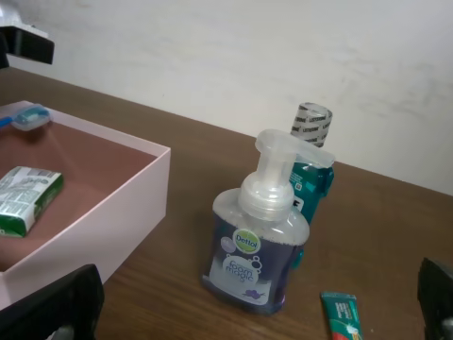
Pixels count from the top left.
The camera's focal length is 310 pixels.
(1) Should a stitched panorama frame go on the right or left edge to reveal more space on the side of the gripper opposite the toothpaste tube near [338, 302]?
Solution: Left.
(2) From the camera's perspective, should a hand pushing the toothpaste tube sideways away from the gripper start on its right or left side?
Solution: Left.
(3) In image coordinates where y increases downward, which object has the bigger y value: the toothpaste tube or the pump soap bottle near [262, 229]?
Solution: The toothpaste tube.
